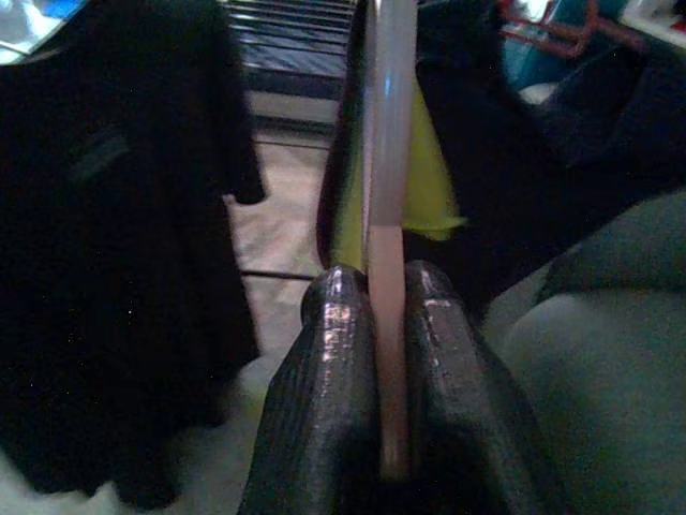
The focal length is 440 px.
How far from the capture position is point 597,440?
0.473m

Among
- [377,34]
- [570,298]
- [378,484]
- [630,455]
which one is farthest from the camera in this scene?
[570,298]

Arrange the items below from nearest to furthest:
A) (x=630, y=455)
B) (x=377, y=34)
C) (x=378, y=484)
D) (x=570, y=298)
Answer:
1. (x=378, y=484)
2. (x=377, y=34)
3. (x=630, y=455)
4. (x=570, y=298)

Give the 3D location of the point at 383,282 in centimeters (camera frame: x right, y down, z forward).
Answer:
(0.8, 0.6, 8.2)

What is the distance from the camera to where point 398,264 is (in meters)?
0.085

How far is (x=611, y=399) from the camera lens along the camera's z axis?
484 mm

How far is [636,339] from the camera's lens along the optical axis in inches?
20.71

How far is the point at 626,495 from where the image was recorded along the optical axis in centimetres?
43.2

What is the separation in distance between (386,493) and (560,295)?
59.4 cm

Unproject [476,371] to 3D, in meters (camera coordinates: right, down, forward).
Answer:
(0.019, 0.017, 0.062)

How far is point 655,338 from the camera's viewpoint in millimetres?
530

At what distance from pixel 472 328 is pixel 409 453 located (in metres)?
0.022

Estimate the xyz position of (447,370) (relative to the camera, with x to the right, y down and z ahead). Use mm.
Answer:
(15, 17, 62)

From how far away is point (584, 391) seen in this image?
50.5cm

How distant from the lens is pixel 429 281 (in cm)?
8.3

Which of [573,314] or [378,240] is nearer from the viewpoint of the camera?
[378,240]

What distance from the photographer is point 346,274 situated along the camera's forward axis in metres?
0.085

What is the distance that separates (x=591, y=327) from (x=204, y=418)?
0.687 meters

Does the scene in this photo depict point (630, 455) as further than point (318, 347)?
Yes

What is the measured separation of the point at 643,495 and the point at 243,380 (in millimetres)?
704

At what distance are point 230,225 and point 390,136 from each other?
63.3cm

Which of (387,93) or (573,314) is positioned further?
(573,314)
